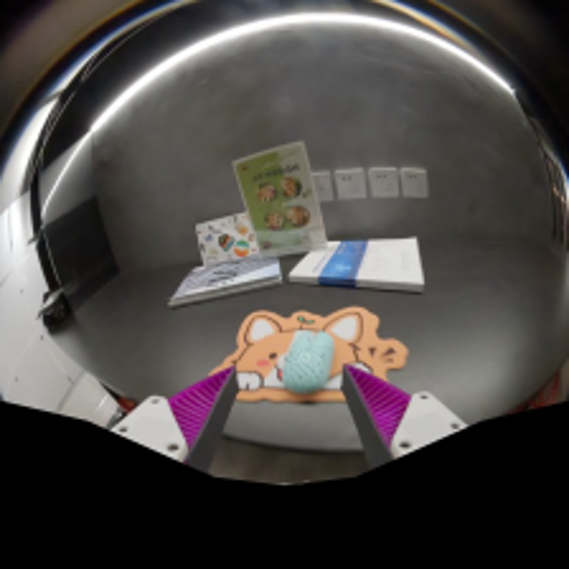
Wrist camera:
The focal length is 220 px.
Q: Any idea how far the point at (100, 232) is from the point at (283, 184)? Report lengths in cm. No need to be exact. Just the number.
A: 138
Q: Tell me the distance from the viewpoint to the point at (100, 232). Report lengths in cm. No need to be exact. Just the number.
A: 109
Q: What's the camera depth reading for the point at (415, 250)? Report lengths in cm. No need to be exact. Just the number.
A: 49
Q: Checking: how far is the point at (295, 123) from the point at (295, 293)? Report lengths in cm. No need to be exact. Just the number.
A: 50
